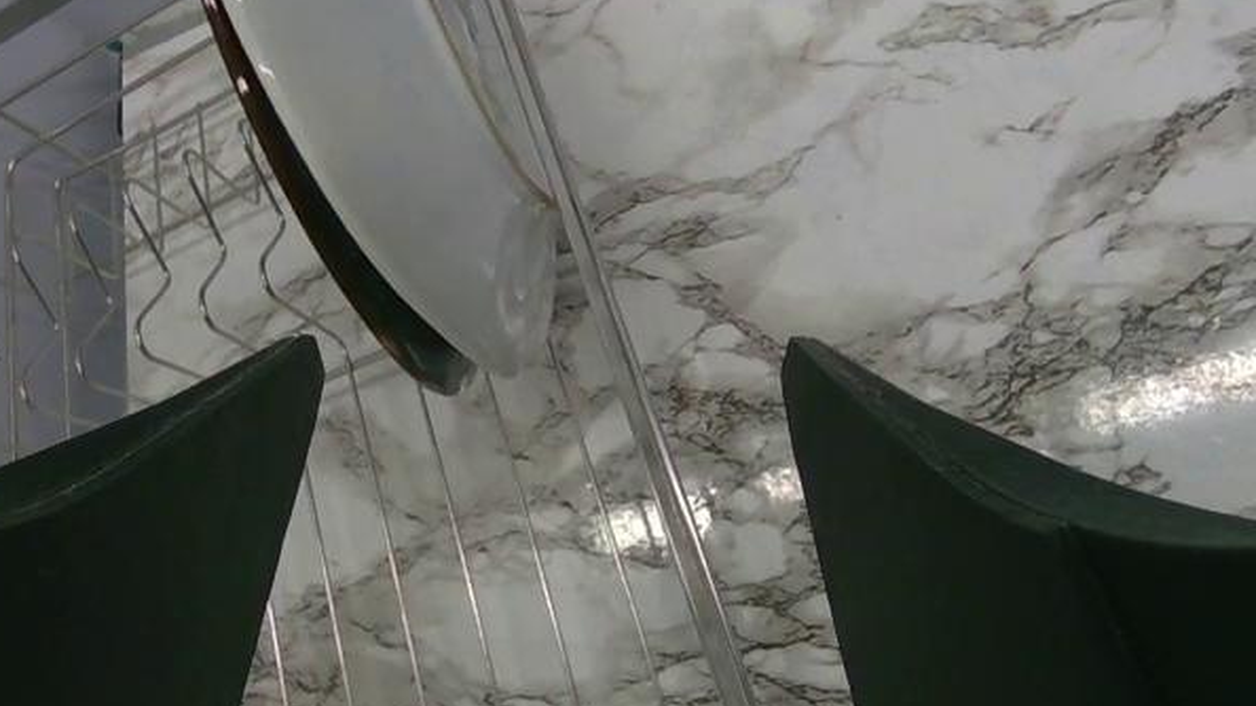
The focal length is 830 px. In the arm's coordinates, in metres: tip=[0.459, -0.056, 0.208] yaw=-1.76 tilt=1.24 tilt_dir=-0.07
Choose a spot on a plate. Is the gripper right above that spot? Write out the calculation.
Plate: at (360, 49)
Where the gripper would land: (726, 461)
Offset right in the picture: about -0.043 m
Offset up in the picture: about 0.070 m
Picture right, in the arm's axes = (cos(yaw), sin(yaw)) = (cos(-1.76), sin(-1.76)) = (-0.188, -0.982)
Picture up, in the arm's axes = (-sin(yaw), cos(yaw)) = (0.982, -0.188)
Move = offset right * picture right + offset up * picture up = -0.043 * (-0.188, -0.982) + 0.070 * (0.982, -0.188) = (0.077, 0.029) m
New position = tip + move = (0.459, -0.056) + (0.077, 0.029) = (0.536, -0.027) m
Length of the move = sqrt(0.077^2 + 0.029^2) = 0.082 m
Lined up (within 0.02 m)? 0.082 >= 0.02, so no
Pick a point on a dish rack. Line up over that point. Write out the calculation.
Dish rack: at (491, 584)
Where the gripper would land: (726, 461)
Offset right in the picture: about -0.098 m
Offset up in the picture: about -0.045 m
Picture right, in the arm's axes = (cos(yaw), sin(yaw)) = (cos(-1.76), sin(-1.76)) = (-0.188, -0.982)
Picture up, in the arm's axes = (-sin(yaw), cos(yaw)) = (0.982, -0.188)
Move = offset right * picture right + offset up * picture up = -0.098 * (-0.188, -0.982) + (-0.045) * (0.982, -0.188) = (-0.026, 0.105) m
New position = tip + move = (0.459, -0.056) + (-0.026, 0.105) = (0.433, 0.049) m
Length of the move = sqrt((-0.026)^2 + 0.105^2) = 0.108 m
Already lined up (within 0.02 m)? 0.108 >= 0.02, so no
